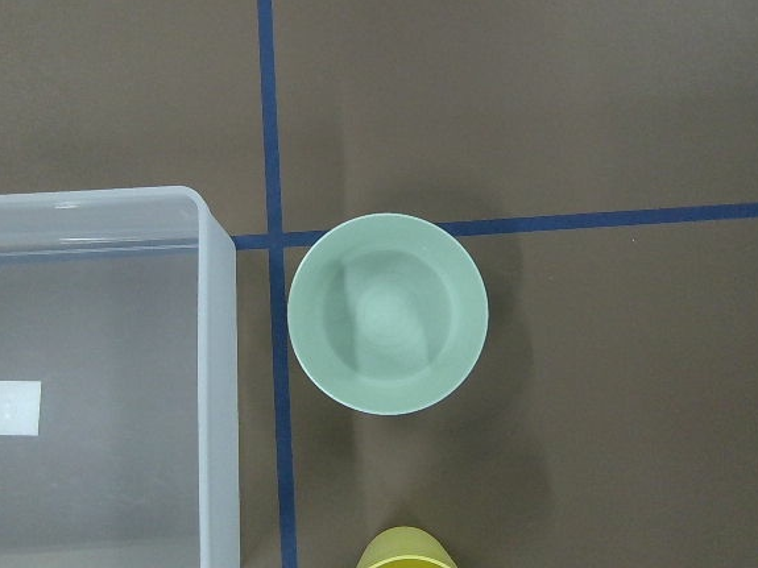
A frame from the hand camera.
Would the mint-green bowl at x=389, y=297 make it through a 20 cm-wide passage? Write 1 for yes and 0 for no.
1
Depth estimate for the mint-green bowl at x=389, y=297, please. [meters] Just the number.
0.408
